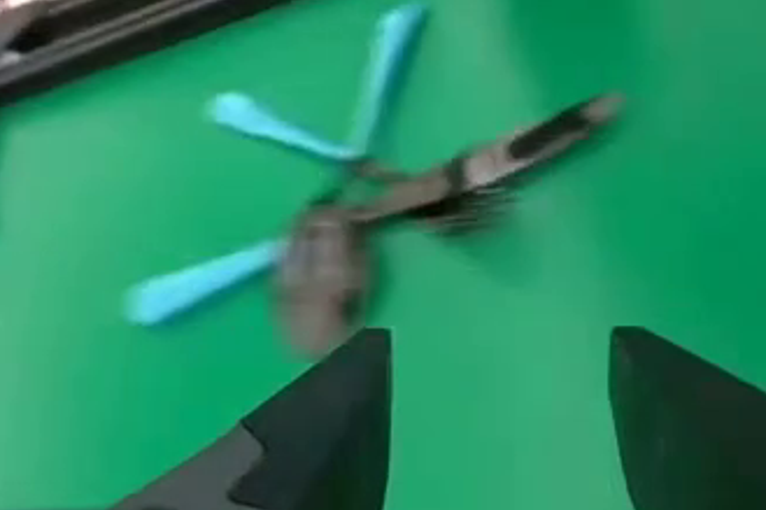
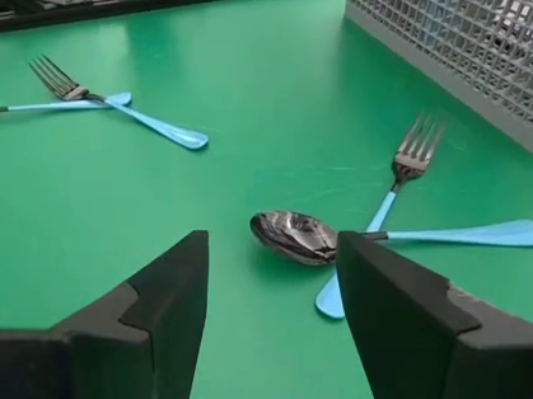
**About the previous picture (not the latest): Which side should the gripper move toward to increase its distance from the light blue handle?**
right

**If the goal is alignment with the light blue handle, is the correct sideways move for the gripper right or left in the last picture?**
right

